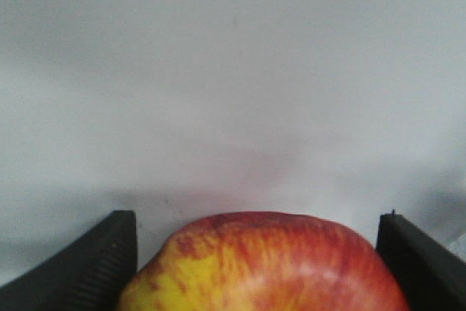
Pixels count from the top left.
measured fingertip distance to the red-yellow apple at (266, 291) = 0.034 m
